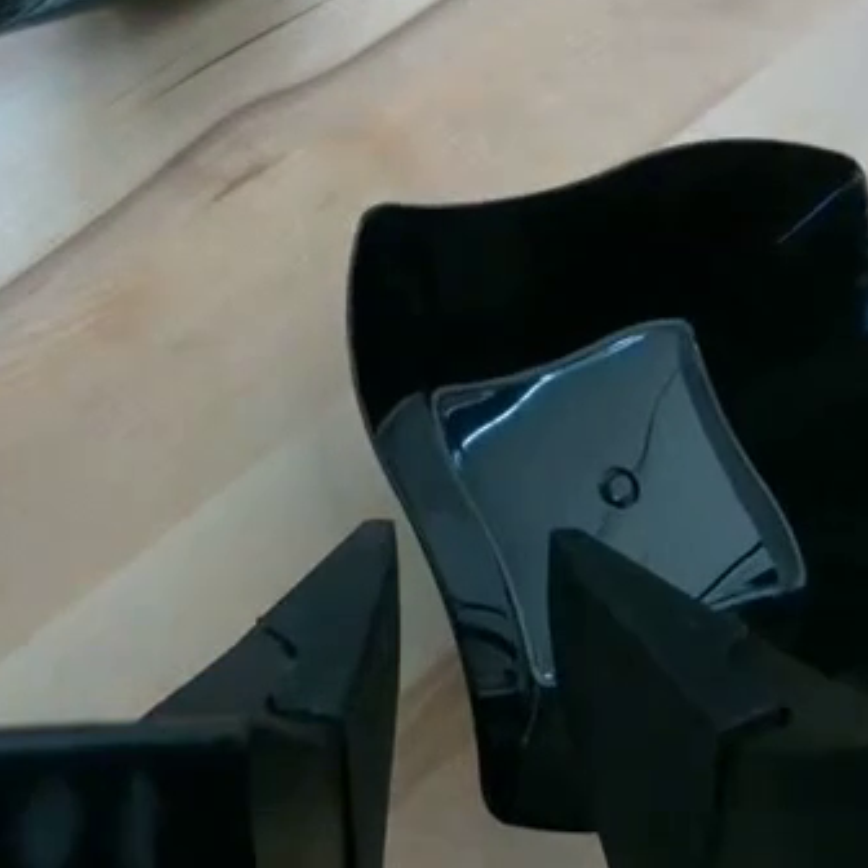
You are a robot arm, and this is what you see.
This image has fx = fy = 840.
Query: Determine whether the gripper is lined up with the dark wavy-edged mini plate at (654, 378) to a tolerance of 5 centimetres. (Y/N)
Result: Y
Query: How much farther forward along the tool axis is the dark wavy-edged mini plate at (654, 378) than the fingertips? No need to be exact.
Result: 4 centimetres
